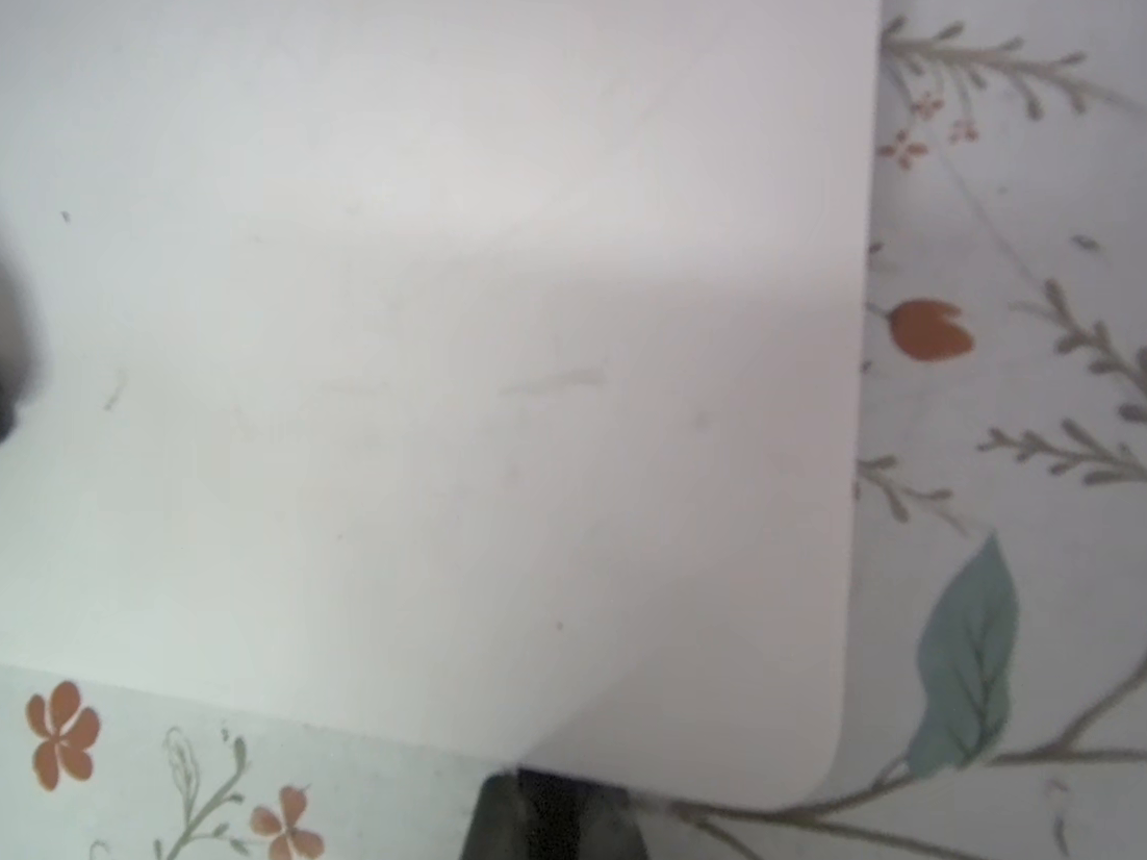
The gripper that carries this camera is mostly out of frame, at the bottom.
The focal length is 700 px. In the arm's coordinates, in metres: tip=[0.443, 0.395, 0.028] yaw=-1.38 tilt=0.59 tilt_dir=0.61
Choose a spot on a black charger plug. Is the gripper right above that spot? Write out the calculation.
Black charger plug: pixel (550, 844)
Going straight down, the gripper lands at: (559, 822)
Offset right in the picture ~ -0.002 m
Offset up in the picture ~ -0.003 m
Picture right, in the arm's axes = (cos(yaw), sin(yaw)) = (cos(-1.38), sin(-1.38)) = (0.190, -0.982)
Picture up, in the arm's axes = (-sin(yaw), cos(yaw)) = (0.982, 0.190)
Move = offset right * picture right + offset up * picture up = -0.002 * (0.190, -0.982) + (-0.003) * (0.982, 0.190) = (-0.003, 0.001) m
New position = tip + move = (0.443, 0.395) + (-0.003, 0.001) = (0.440, 0.396) m
Distance to move = sqrt((-0.003)**2 + 0.001**2) = 0.003 m
Lined up (within 0.02 m)? 0.003 < 0.02, so yes
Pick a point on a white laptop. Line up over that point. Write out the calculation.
White laptop: pixel (321, 246)
Going straight down, the gripper lands at: (559, 822)
Offset right in the picture ~ -0.027 m
Offset up in the picture ~ 0.071 m
Picture right, in the arm's axes = (cos(yaw), sin(yaw)) = (cos(-1.38), sin(-1.38)) = (0.190, -0.982)
Picture up, in the arm's axes = (-sin(yaw), cos(yaw)) = (0.982, 0.190)
Move = offset right * picture right + offset up * picture up = -0.027 * (0.190, -0.982) + 0.071 * (0.982, 0.190) = (0.065, 0.040) m
New position = tip + move = (0.443, 0.395) + (0.065, 0.040) = (0.508, 0.435) m
Distance to move = sqrt(0.065**2 + 0.040**2) = 0.076 m
Lined up before the move (within 0.02 m)? 0.076 >= 0.02, so no
